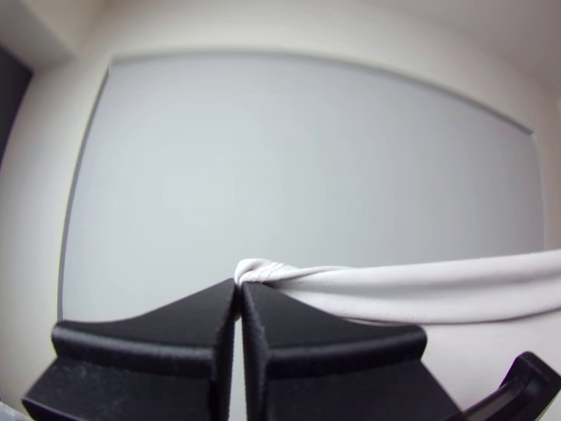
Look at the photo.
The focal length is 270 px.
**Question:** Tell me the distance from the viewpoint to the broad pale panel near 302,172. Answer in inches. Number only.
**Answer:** 28.3

